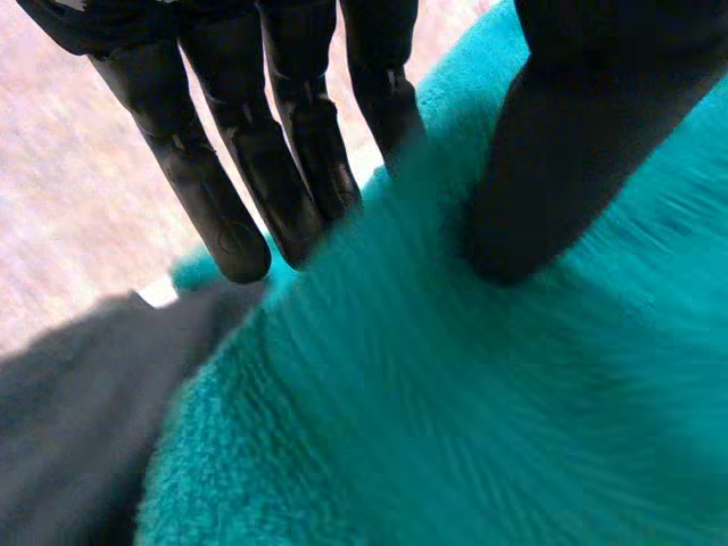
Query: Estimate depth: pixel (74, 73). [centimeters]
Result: 48.4 centimeters.
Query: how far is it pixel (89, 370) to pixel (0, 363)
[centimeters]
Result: 7.9 centimeters.
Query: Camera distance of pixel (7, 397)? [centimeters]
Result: 25.3 centimeters.
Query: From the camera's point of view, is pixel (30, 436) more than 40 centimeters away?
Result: No.
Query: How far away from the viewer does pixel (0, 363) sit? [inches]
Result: 11.6 inches.
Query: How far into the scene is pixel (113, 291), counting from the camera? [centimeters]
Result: 55.8 centimeters.
